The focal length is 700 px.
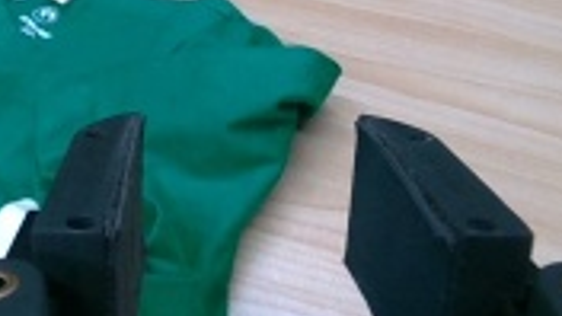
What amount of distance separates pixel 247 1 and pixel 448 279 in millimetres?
257

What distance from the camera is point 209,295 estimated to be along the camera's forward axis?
8.00 inches

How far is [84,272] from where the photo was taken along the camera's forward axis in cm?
7.2

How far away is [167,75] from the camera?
24.2 centimetres

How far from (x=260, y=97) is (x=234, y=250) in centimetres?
5.1

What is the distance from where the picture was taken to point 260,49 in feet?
0.792

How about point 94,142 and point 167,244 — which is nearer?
point 94,142

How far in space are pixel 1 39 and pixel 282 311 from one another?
0.580ft

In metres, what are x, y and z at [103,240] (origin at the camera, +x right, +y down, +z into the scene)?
(-0.019, 0.009, 0.071)

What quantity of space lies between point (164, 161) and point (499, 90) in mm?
132

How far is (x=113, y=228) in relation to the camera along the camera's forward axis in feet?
0.243

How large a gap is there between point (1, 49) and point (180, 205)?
12.9cm

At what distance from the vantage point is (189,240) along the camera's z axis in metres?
0.213

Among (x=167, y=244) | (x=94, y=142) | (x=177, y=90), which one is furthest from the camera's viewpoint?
(x=177, y=90)

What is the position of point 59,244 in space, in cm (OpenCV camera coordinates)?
(-2.3, 0.9, 7.0)

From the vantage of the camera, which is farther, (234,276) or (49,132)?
(49,132)

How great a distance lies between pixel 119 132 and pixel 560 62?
0.235 m

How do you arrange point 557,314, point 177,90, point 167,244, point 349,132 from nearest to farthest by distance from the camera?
point 557,314, point 167,244, point 177,90, point 349,132

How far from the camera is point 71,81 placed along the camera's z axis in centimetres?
26.1

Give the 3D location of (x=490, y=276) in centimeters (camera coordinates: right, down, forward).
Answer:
(2.1, 1.2, 7.5)

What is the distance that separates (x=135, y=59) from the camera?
27.7cm

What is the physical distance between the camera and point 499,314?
0.077 meters

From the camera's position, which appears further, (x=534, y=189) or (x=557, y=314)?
(x=534, y=189)
